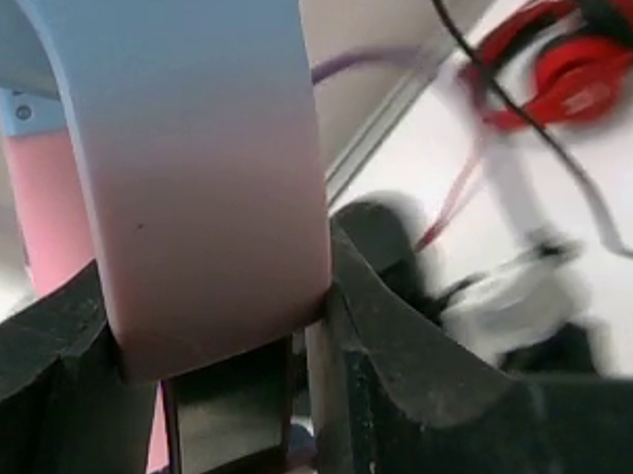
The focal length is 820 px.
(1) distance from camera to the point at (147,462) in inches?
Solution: 4.9 inches
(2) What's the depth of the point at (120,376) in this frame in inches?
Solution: 4.0 inches
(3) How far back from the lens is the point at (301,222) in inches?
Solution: 4.1 inches
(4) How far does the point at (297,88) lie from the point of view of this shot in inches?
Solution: 3.9 inches
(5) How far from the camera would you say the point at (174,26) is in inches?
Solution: 3.6 inches
